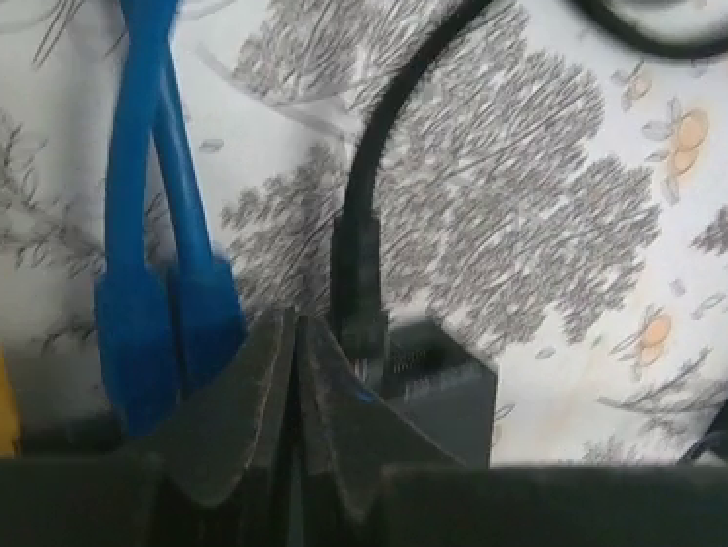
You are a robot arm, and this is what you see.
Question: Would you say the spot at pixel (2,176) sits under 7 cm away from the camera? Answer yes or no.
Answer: no

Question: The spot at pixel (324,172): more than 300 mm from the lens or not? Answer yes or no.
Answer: no

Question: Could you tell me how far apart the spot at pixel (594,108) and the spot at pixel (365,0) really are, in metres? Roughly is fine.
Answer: 0.07 m

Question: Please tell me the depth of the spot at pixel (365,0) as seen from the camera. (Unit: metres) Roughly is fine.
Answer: 0.14 m

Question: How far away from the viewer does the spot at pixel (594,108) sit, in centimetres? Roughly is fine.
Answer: 18 cm

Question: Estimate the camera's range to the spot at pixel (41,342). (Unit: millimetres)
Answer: 138 mm

